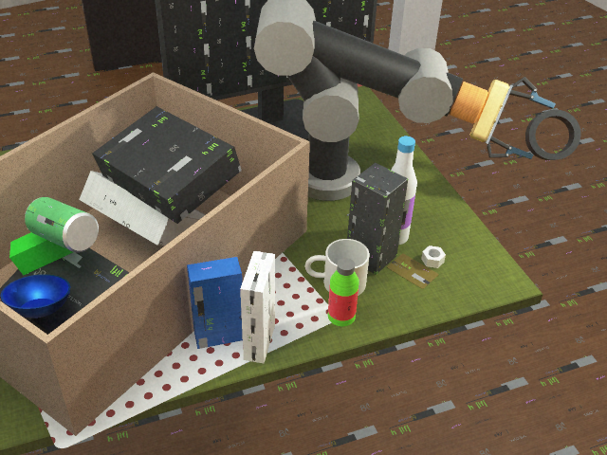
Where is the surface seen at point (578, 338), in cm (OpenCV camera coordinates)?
(92.7, 37.6, 252.6)

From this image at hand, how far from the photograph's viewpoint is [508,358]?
2454 millimetres

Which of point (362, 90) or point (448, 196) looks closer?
point (448, 196)

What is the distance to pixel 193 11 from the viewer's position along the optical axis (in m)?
1.522

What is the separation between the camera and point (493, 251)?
1.485 metres

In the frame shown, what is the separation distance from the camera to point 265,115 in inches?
69.74

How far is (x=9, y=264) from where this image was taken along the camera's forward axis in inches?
55.85

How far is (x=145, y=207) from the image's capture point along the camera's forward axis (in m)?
1.331

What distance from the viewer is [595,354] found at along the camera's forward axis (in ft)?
8.120

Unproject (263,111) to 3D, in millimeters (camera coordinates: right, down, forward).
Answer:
(-95, -274, 1762)

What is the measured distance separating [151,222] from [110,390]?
30.6 centimetres

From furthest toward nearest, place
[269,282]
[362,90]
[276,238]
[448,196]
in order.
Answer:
[362,90], [448,196], [276,238], [269,282]

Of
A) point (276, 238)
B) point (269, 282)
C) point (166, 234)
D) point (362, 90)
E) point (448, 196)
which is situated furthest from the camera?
point (362, 90)

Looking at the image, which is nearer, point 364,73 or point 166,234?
point 166,234

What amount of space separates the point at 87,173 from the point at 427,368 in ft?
4.470

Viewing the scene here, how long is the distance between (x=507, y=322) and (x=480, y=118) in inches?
48.09

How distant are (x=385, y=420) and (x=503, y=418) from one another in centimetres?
36.0

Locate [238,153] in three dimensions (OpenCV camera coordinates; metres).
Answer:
(-0.130, -0.149, 1.497)

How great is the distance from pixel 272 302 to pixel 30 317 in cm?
38.5

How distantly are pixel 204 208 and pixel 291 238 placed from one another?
21.1 cm

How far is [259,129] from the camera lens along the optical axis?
1.420 meters

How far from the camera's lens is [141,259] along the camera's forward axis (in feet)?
4.721
